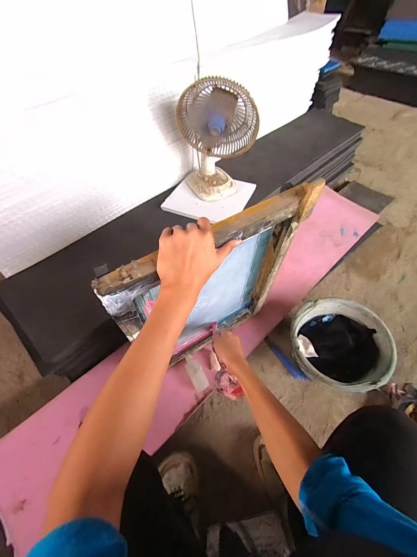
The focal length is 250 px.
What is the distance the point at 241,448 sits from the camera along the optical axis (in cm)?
63.3

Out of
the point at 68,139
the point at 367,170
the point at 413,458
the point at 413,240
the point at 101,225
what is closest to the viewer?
the point at 413,458

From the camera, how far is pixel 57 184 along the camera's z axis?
2.084ft

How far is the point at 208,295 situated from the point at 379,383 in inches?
17.78

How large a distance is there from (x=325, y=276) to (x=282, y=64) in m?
0.95

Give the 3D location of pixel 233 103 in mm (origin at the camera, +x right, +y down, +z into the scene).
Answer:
(66, -457, 647)

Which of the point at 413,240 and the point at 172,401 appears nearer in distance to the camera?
the point at 172,401

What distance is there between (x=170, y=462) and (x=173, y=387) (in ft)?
0.53

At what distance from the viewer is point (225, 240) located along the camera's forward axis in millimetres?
355

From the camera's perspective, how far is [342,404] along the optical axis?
69.6 cm

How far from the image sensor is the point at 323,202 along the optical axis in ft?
3.39

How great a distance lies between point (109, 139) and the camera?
0.69 m

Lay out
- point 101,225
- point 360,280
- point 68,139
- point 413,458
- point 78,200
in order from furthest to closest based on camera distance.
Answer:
point 360,280, point 101,225, point 78,200, point 68,139, point 413,458

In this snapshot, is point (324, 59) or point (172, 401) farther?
point (324, 59)

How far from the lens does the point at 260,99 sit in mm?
1154

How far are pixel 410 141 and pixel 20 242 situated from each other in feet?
6.24

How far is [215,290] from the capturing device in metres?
0.55

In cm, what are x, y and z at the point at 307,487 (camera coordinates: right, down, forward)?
(12.2, 25.7, 30.4)

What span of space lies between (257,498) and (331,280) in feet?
2.28

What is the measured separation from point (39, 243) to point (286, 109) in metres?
1.23

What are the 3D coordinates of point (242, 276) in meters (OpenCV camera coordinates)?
(0.080, -0.005, 0.575)

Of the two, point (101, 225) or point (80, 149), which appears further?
point (101, 225)

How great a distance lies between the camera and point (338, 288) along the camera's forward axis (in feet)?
2.97
